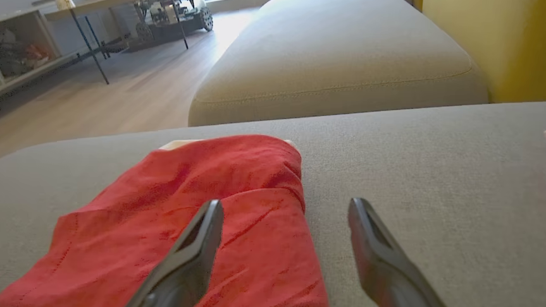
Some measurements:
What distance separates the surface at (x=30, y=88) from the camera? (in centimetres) Its depth is about 244.7 cm.
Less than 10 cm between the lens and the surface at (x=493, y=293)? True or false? False.
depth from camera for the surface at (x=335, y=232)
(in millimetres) 212 mm or so.
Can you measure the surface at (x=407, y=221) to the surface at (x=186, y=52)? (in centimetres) They're about 253.3 cm apart.
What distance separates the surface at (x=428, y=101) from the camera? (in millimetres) The surface at (x=428, y=101) sits about 551 mm away.
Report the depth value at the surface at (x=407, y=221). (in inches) 8.2 in from the camera.
